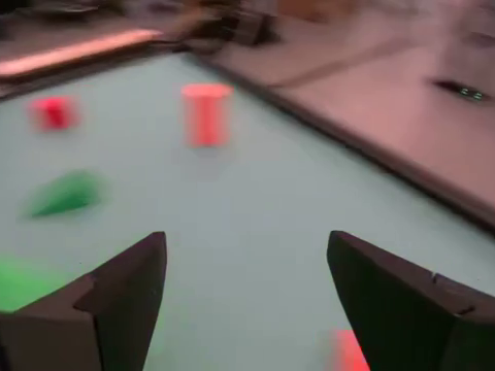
> Is the small green block @ (70,194) on the gripper's right or left side?
Left.
> What forward advance puts the fingertips level with the red block @ (54,108)? (in cm)
28.6 cm.
> How far sideways must you move the gripper to be aligned with the red block @ (54,108)? (in cm)
Left by 19.4 cm.
> In the picture from the camera on the wrist, what's the up/down difference between the red block @ (54,108) and the gripper's direction line? (in cm)
Up by 0.7 cm.
> If we only count the gripper's forward direction, how far is the small green block @ (70,194) from the fingertips? (in cm)
17.2 cm.
